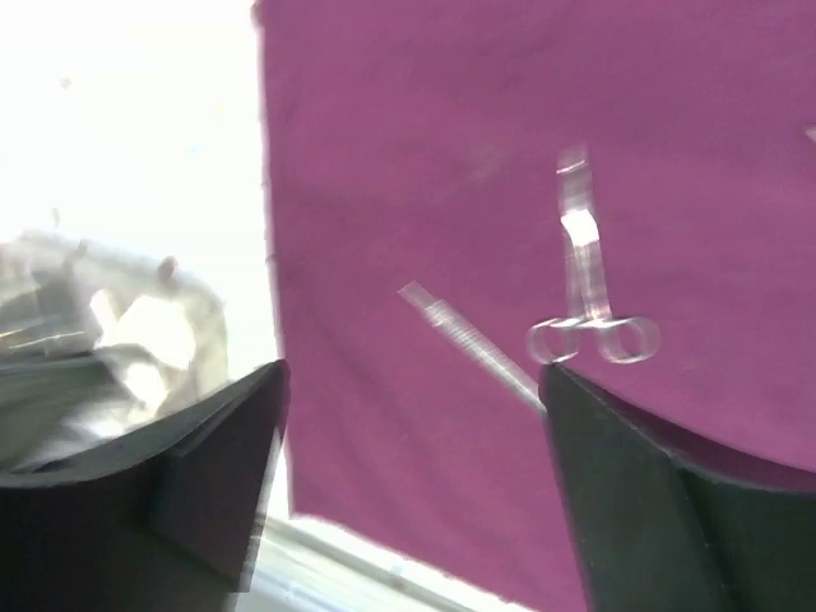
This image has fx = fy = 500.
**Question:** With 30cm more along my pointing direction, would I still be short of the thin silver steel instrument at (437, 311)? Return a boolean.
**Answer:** False

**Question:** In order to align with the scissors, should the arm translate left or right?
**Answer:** Right

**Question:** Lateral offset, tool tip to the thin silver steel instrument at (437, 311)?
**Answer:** 1.4cm right

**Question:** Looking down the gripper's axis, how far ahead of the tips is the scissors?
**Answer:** Around 10.5cm

